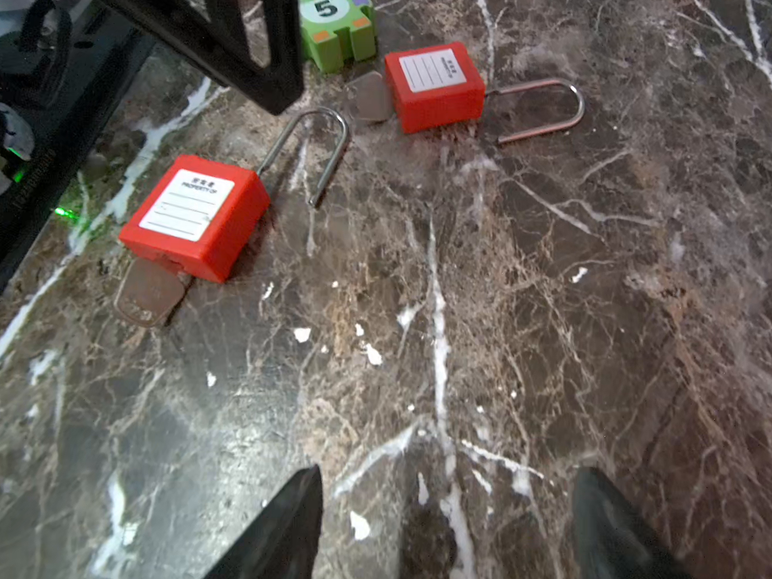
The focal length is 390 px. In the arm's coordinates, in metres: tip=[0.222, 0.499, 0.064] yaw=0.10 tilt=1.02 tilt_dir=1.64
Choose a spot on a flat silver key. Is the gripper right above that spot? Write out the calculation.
Flat silver key: at (150, 292)
Spot straight below the gripper: (433, 498)
Gap right in the image ≈ -0.118 m
Gap up in the image ≈ 0.071 m
Image right, in the arm's axes = (cos(yaw), sin(yaw)) = (cos(0.10), sin(0.10)) = (0.995, 0.100)
Image up, in the arm's axes = (-sin(yaw), cos(yaw)) = (-0.100, 0.995)
Move = gap right × image right + gap up × image up = -0.118 × (0.995, 0.100) + 0.071 × (-0.100, 0.995) = (-0.125, 0.059) m
New position = tip + move = (0.222, 0.499) + (-0.125, 0.059) = (0.097, 0.558) m
Length of the move = √((-0.125)² + 0.059²) = 0.138 m
Lined up (within 0.02 m)? 0.138 ≥ 0.02, so no
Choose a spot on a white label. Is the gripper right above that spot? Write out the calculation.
White label: at (186, 203)
Spot straight below the gripper: (433, 498)
Gap right in the image ≈ -0.106 m
Gap up in the image ≈ 0.103 m
Image right, in the arm's axes = (cos(yaw), sin(yaw)) = (cos(0.10), sin(0.10)) = (0.995, 0.100)
Image up, in the arm's axes = (-sin(yaw), cos(yaw)) = (-0.100, 0.995)
Move = gap right × image right + gap up × image up = -0.106 × (0.995, 0.100) + 0.103 × (-0.100, 0.995) = (-0.116, 0.092) m
New position = tip + move = (0.222, 0.499) + (-0.116, 0.092) = (0.106, 0.591) m
Length of the move = √((-0.116)² + 0.092²) = 0.148 m
Lined up (within 0.02 m)? 0.148 ≥ 0.02, so no
